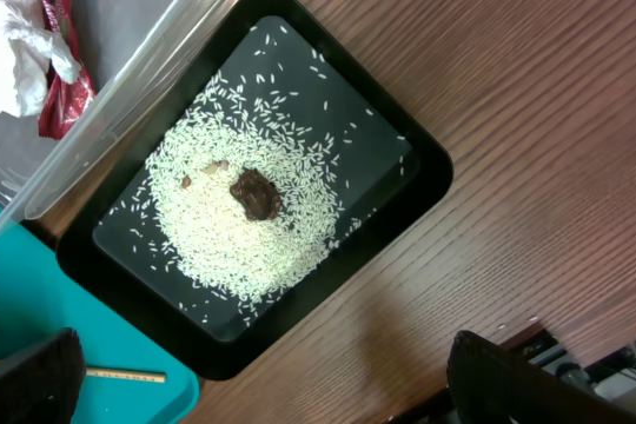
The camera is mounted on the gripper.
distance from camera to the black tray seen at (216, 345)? I'd estimate 36.6 cm.
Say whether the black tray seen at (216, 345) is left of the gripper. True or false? true
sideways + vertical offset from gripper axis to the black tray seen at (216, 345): It's 4.7 cm left and 19.9 cm down in the gripper's frame.
